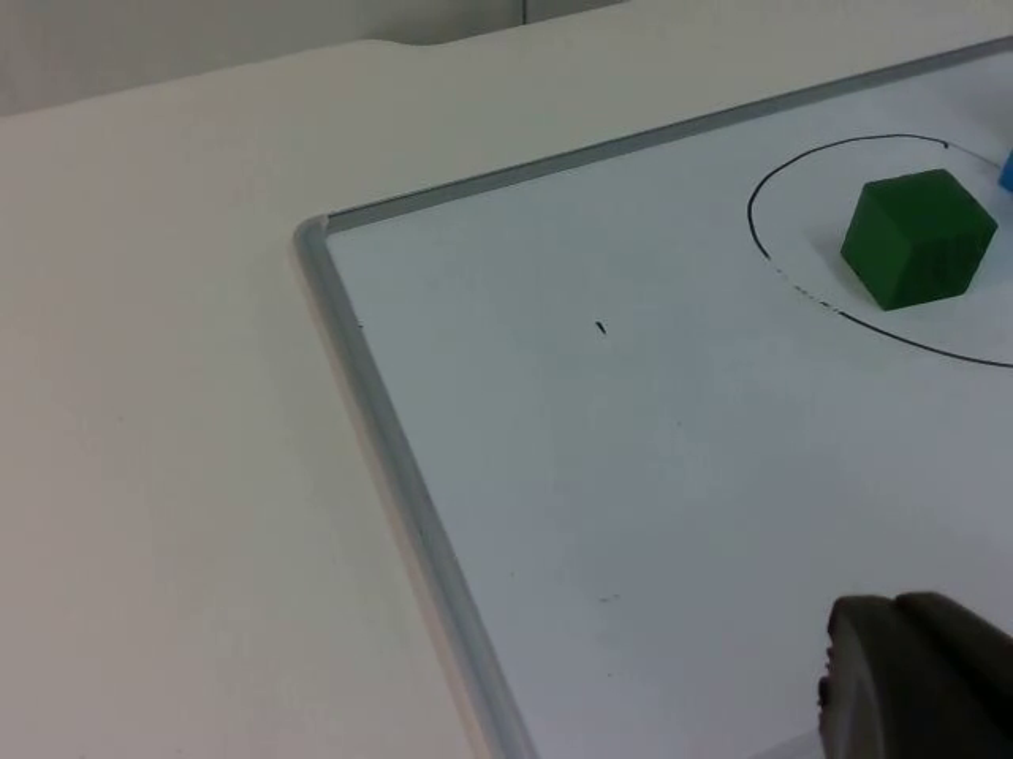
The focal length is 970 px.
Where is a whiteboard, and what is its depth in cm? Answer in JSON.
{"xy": [662, 435], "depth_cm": 47.5}
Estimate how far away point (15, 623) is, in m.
0.415
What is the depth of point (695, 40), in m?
0.724
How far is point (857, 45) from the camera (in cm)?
71.4
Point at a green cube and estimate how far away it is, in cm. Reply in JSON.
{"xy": [920, 236], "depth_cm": 49.2}
